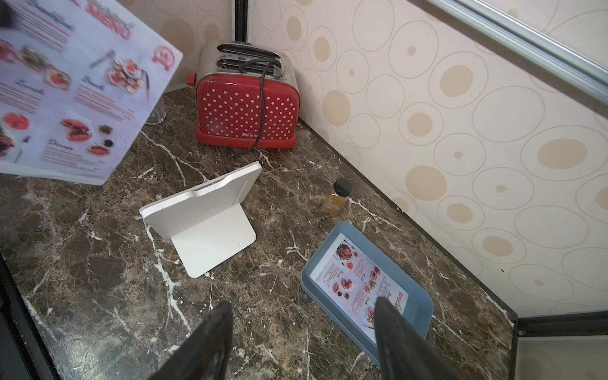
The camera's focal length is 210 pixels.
the red toaster span across: 23.4 cm
estimated depth of the red toaster: 45.8 cm
nearer item, the menu seen at <87, 66> vs the blue tray: the menu
the menu seen at <87, 66>–the red toaster seen at <226, 81> distance: 27.2 cm
